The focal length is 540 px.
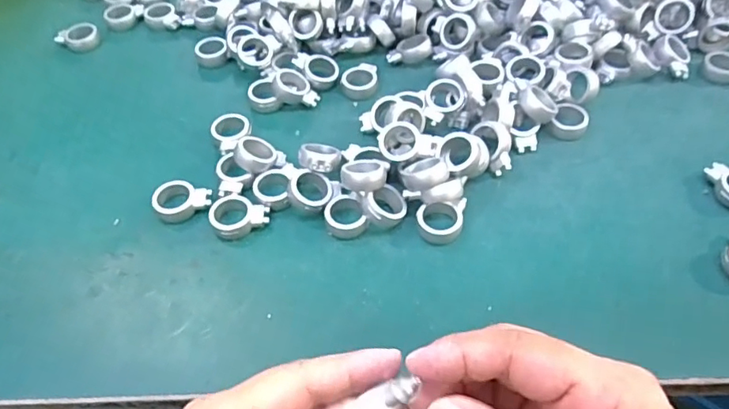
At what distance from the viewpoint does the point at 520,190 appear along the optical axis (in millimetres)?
328

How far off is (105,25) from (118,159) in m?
0.161

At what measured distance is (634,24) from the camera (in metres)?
0.390

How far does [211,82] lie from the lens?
41.0 centimetres

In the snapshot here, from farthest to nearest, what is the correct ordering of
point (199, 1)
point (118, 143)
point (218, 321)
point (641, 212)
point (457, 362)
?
point (199, 1)
point (118, 143)
point (641, 212)
point (218, 321)
point (457, 362)

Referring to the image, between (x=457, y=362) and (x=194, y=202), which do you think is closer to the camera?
(x=457, y=362)

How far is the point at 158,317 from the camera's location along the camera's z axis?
284 mm

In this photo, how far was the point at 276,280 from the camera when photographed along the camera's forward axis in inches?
11.64

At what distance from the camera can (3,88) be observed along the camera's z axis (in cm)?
40.9

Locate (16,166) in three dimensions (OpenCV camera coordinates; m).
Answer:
(-0.231, -0.025, 0.358)

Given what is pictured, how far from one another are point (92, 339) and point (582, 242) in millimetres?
266

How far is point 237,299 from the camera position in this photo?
0.956 ft

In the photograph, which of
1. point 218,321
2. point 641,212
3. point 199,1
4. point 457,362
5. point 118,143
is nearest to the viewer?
point 457,362

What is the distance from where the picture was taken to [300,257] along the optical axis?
0.305 m

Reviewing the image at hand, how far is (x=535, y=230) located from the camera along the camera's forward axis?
1.015 feet

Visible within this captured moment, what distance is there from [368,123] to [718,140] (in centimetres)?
22.5

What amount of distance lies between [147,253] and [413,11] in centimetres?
24.9

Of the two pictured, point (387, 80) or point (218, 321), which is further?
point (387, 80)

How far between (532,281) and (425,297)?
0.058m

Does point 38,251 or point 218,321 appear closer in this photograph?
point 218,321

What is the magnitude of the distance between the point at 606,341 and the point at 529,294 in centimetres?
4.2

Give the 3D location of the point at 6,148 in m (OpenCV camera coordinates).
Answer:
(-0.245, -0.038, 0.369)

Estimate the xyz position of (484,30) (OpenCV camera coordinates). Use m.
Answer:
(0.089, -0.129, 0.401)
